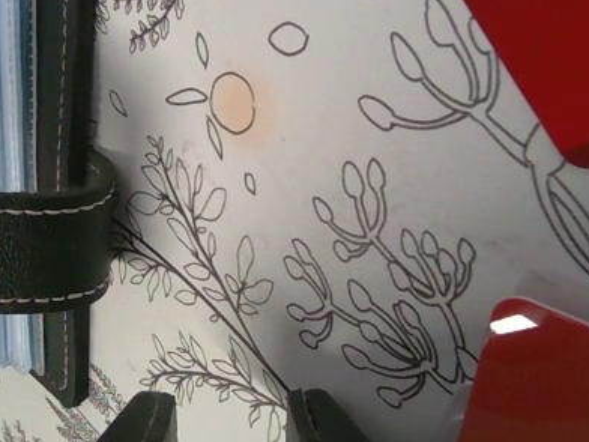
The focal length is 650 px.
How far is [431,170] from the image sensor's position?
75mm

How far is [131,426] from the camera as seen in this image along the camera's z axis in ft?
0.256

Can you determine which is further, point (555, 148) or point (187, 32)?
point (187, 32)

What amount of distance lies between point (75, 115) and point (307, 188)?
50mm

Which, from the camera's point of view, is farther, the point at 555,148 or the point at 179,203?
the point at 179,203

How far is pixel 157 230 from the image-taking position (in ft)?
0.364

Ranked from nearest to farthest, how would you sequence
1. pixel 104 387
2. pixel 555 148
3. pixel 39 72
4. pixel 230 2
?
pixel 555 148, pixel 230 2, pixel 39 72, pixel 104 387

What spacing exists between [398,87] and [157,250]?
0.183 ft

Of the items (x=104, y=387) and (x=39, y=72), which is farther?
(x=104, y=387)

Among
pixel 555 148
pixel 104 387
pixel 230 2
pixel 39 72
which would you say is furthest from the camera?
pixel 104 387

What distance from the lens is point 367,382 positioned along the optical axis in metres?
0.090

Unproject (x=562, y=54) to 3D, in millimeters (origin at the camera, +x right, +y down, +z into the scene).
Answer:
(25, -16, 63)

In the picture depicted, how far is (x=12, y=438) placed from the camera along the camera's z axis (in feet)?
0.591

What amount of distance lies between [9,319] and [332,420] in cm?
8.6

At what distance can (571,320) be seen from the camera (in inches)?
2.71

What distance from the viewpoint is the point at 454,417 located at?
82 millimetres

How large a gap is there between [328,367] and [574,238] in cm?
4.0

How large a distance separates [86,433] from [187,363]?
5.0 centimetres

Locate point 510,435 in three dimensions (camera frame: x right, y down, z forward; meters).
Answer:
(0.024, 0.024, 0.075)

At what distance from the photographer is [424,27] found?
7.1 cm

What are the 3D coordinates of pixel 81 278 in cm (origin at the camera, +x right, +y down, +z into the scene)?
(-3.4, 0.9, 10.1)

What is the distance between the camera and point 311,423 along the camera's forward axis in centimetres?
8.2

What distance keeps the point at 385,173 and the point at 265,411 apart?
47 millimetres
